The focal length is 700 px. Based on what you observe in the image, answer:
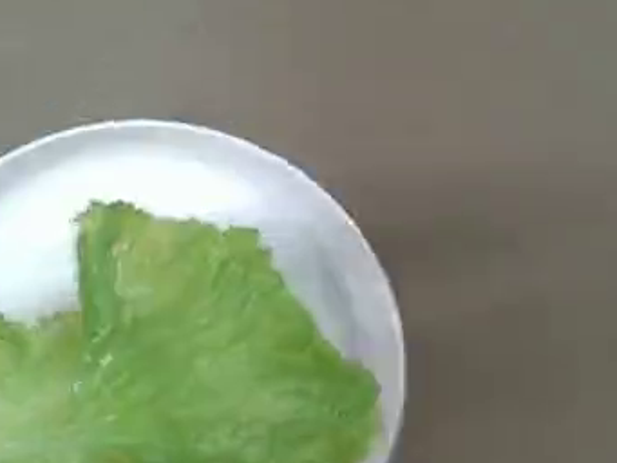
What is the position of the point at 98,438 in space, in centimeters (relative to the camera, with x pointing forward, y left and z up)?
(14.0, 4.4, -4.3)

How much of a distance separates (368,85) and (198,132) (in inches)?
2.65

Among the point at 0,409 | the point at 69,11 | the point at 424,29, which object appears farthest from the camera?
the point at 424,29

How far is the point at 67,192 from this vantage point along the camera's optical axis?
0.773 feet

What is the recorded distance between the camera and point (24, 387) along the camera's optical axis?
140 millimetres

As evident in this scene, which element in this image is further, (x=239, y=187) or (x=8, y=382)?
(x=239, y=187)

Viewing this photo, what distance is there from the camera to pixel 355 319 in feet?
0.83

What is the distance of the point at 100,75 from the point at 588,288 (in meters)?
0.20

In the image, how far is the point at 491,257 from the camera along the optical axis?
27.6 centimetres

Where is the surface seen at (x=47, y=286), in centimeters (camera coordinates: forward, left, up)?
(23.8, 9.2, -1.9)

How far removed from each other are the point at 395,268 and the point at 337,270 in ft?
0.10

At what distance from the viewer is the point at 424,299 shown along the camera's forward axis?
0.27 m

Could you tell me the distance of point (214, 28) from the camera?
250mm

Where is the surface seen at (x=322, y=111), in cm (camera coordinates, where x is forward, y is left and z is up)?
(26.0, -0.4, 4.2)

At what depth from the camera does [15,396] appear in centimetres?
13.9

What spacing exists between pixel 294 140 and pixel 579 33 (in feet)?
0.36

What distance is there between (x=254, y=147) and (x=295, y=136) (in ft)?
0.09

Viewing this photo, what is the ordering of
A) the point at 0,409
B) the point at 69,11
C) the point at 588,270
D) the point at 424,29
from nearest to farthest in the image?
the point at 0,409 → the point at 69,11 → the point at 424,29 → the point at 588,270

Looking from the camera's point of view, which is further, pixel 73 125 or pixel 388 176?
pixel 388 176

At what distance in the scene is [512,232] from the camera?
277 millimetres

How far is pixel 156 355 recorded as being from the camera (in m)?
0.14

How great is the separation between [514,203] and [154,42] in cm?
14.5

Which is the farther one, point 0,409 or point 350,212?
point 350,212
